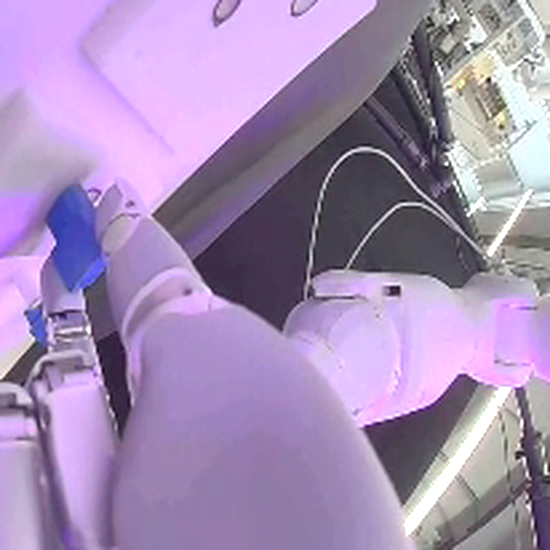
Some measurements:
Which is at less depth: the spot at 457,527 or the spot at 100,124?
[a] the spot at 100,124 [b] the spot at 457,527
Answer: a
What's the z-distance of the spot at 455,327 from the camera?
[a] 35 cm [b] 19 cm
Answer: a
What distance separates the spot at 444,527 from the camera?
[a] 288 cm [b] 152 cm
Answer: a
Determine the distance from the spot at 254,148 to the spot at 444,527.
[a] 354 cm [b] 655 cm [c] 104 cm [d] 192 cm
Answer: a
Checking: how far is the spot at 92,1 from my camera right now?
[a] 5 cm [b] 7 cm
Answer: b
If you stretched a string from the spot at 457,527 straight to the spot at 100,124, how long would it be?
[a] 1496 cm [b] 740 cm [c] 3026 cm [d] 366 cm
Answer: d
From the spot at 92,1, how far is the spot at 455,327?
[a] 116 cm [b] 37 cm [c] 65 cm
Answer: b
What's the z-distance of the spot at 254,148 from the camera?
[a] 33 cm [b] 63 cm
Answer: a
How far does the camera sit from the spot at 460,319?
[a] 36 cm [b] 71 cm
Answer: a
